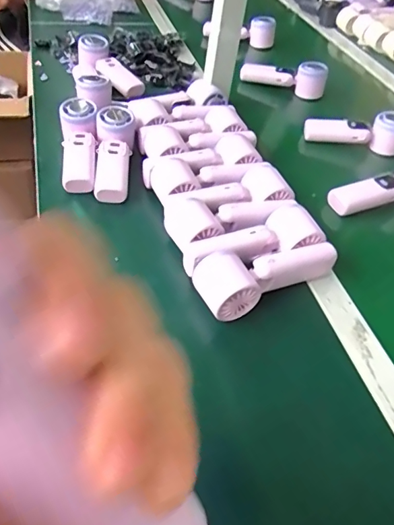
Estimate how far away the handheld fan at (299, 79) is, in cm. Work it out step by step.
Edges: (239, 77), (327, 77)
Real size: about 17.7 cm
Size in the image = 327 - 239 = 88 px
Focal length: about 460 px
Distance = focal length * real size / size in the image = 460 * 17.7 / 88 = 92.5 cm
